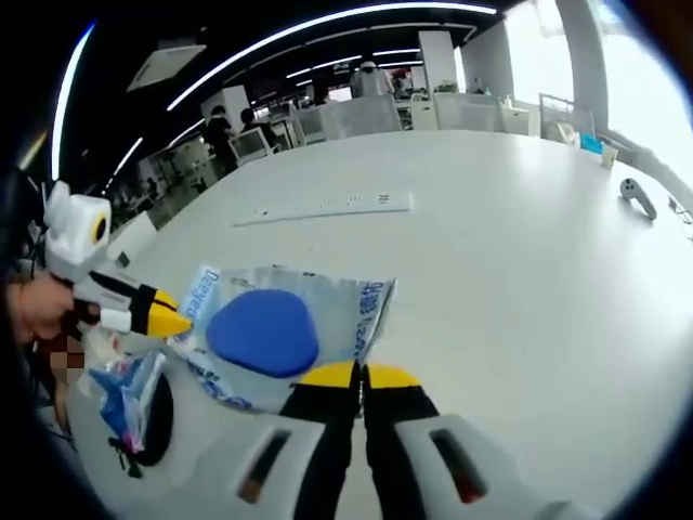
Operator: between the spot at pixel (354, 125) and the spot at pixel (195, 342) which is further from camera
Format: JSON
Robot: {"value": "spot at pixel (354, 125)"}
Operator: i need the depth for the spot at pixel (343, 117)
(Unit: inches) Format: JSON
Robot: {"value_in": 44.0}
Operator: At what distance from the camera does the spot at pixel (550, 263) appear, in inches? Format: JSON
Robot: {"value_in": 6.4}
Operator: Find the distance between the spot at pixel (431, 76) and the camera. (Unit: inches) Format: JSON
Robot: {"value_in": 140.9}
